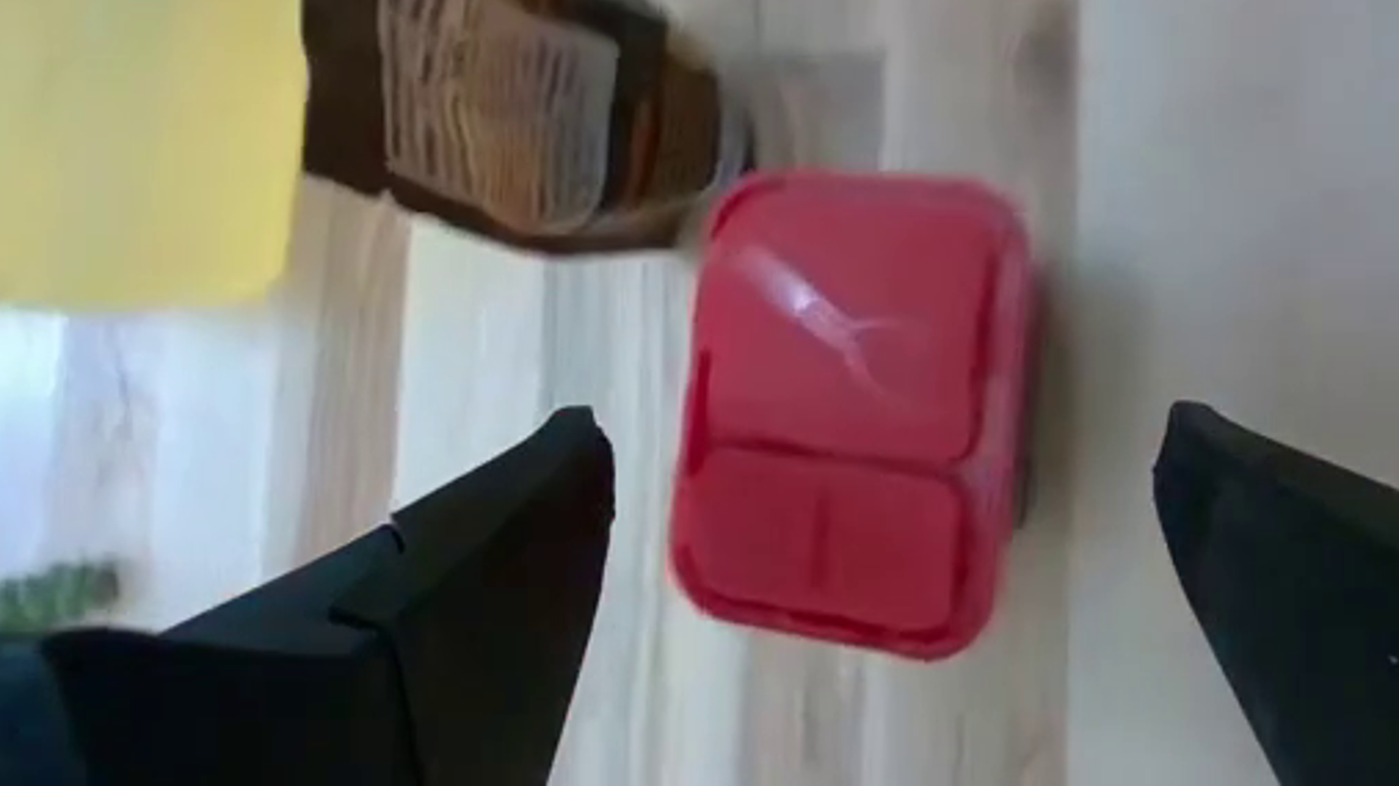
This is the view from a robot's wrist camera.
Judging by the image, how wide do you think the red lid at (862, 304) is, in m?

around 0.046 m

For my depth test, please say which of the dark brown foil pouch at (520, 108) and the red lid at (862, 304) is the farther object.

the dark brown foil pouch

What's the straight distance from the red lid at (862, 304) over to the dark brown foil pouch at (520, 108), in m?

around 0.077 m

